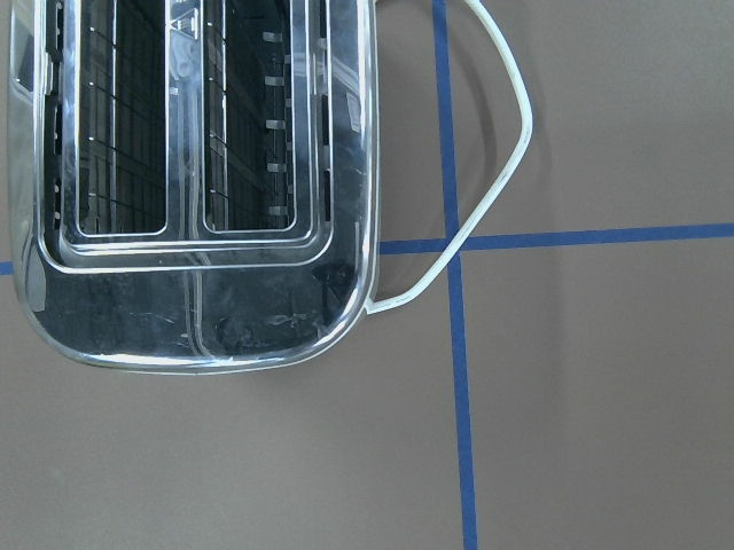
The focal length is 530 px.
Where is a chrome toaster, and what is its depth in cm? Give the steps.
Location: (196, 172)
Edges: (9, 186), (377, 186)
Apparent size = 377 - 9 = 368 px
True size: about 15.2 cm
Depth = focal length * true size / apparent size = 530 * 15.2 / 368 = 21.9 cm
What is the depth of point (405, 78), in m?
0.400
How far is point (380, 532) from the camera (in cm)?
38.4
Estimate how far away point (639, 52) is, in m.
0.393
